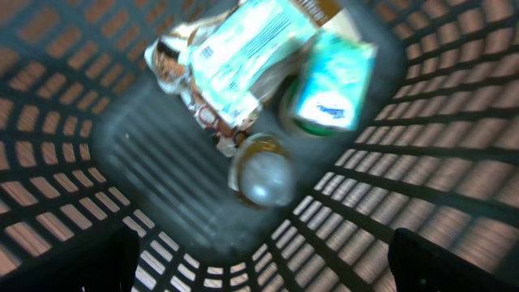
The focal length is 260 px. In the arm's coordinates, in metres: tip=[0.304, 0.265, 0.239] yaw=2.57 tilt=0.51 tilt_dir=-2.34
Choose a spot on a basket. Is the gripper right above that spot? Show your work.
Basket: pixel (112, 161)
Spot straight below the gripper: (246, 207)
Offset right in the image: about -0.144 m
Offset up in the image: about 0.026 m
Image right, in the arm's axes = (cos(yaw), sin(yaw)) = (cos(2.57), sin(2.57)) = (-0.841, 0.541)
Image up, in the arm's axes = (-sin(yaw), cos(yaw)) = (-0.541, -0.841)
Move = offset right * image right + offset up * image up = -0.144 * (-0.841, 0.541) + 0.026 * (-0.541, -0.841) = (0.107, -0.100) m
New position = tip + move = (0.304, 0.265) + (0.107, -0.100) = (0.411, 0.165) m
Distance to move = sqrt(0.107^2 + (-0.100)^2) = 0.146 m
Lined up (within 0.02 m)? 0.146 >= 0.02, so no
